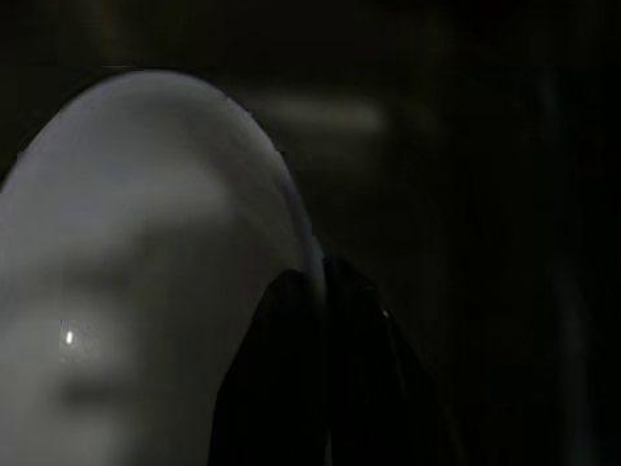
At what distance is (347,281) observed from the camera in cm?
9.1

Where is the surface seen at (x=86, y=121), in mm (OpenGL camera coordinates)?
(-63, 32, -148)

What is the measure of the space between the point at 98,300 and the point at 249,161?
68mm

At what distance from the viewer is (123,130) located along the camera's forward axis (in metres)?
0.145

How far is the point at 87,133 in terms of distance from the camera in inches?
5.83

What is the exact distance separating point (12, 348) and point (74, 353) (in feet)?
0.068

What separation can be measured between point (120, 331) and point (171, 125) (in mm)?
63

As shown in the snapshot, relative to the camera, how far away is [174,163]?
142 millimetres

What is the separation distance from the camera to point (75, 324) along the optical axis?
159 millimetres

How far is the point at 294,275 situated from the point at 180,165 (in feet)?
0.205

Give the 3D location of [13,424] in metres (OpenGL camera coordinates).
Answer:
(-0.087, -0.057, -0.157)

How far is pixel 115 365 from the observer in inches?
6.16

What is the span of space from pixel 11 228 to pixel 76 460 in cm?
7.1

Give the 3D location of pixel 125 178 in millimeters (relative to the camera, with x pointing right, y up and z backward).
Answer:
(-52, 16, -149)

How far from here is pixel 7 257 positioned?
160 mm

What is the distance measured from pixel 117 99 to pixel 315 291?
0.291ft

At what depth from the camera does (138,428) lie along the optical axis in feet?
0.498

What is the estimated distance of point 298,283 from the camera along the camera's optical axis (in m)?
0.091
